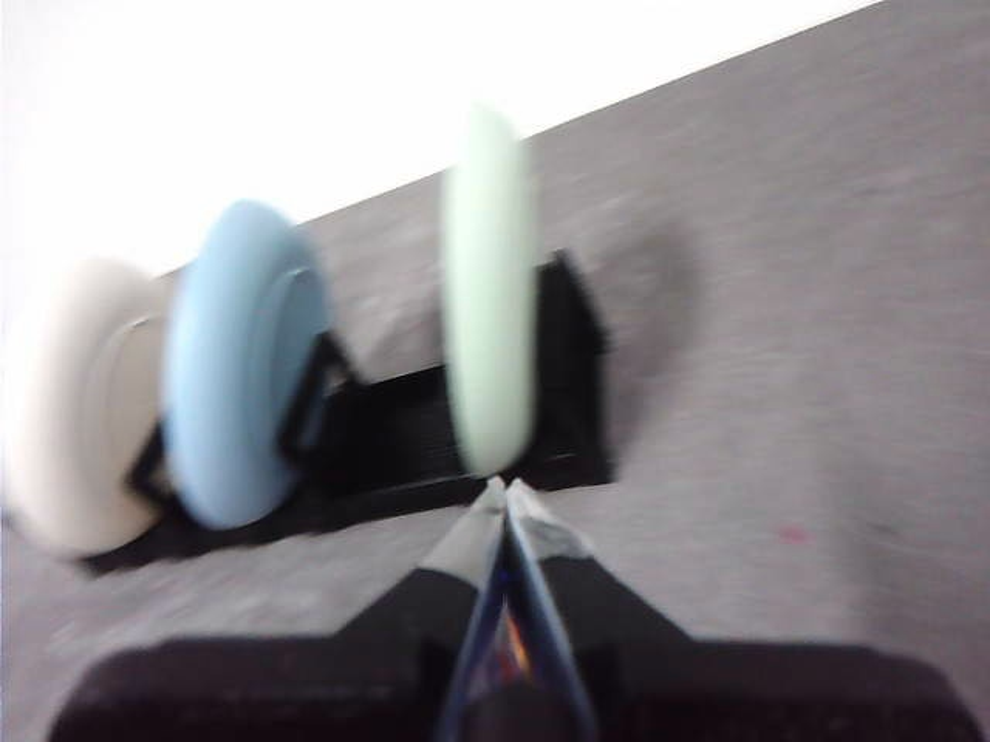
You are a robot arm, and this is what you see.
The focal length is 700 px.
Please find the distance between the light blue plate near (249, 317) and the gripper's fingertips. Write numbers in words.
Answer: Two hundred fifty-nine millimetres.
